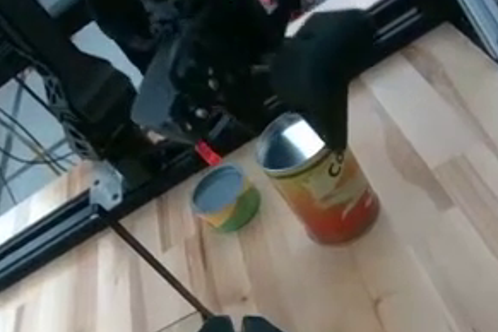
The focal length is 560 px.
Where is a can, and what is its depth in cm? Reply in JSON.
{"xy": [315, 175], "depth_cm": 41.2}
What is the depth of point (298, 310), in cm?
45.1
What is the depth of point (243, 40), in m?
0.35
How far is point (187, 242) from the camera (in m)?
0.58
